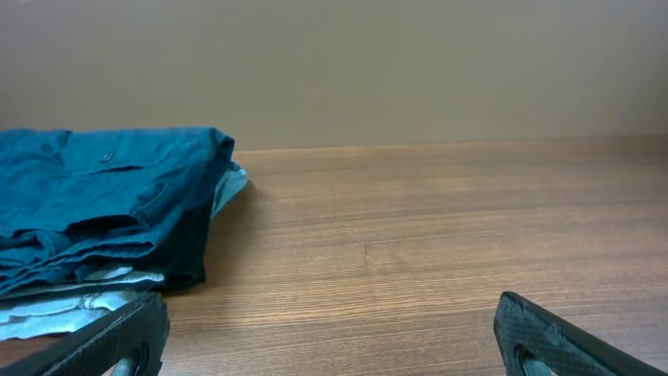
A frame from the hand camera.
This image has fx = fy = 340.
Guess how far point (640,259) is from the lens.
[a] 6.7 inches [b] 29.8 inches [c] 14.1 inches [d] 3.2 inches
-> c
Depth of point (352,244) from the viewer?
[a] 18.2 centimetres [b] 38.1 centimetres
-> b
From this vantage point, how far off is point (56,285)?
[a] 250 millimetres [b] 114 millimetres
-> a
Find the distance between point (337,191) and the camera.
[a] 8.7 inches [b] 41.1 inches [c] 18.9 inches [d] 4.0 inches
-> c
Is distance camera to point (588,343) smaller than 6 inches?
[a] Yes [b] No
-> a
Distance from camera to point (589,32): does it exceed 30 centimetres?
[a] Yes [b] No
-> a
